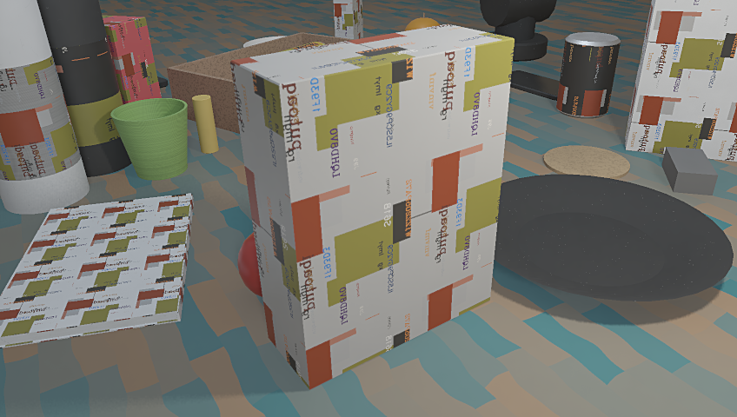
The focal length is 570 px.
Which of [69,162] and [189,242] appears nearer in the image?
[189,242]

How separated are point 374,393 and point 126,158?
495mm

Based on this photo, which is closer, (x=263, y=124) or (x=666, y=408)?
(x=263, y=124)

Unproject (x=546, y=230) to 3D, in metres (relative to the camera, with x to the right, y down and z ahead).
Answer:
(0.171, 0.021, 0.552)

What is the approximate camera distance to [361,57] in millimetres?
330

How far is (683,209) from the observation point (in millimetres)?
545

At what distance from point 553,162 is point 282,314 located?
0.434 meters

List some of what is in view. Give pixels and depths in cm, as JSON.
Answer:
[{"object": "can", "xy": [587, 74], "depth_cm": 80.4}, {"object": "block", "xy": [689, 171], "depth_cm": 61.4}, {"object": "cup", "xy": [155, 137], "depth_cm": 65.2}, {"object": "book", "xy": [100, 271], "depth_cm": 49.8}]

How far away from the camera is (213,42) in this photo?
1.369 meters

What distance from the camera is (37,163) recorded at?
59.6 centimetres

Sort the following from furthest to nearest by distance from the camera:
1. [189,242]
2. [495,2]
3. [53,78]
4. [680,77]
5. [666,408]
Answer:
1. [495,2]
2. [680,77]
3. [53,78]
4. [189,242]
5. [666,408]

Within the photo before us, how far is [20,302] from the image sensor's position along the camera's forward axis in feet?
1.512

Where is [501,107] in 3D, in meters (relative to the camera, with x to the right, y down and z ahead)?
(0.089, -0.068, 0.384)

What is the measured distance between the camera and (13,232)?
583mm

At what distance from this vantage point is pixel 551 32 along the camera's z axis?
1.370 metres

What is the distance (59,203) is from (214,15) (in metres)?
1.227

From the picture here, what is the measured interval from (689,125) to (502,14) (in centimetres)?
51.4

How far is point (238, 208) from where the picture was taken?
0.616 meters
